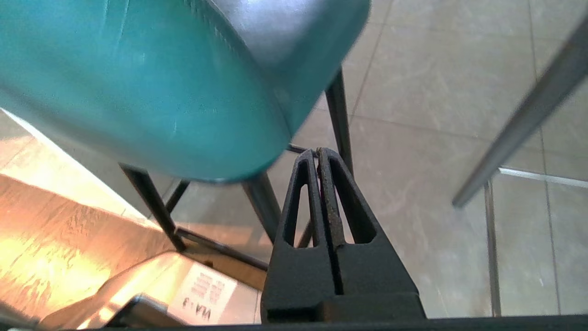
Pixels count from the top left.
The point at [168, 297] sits 55 centimetres from the camera.
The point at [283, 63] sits 31 centimetres from the camera.
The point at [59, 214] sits 98 centimetres from the camera.
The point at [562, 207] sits 81 centimetres from the camera.
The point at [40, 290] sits 84 centimetres from the camera.
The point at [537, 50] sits 118 centimetres from the camera.
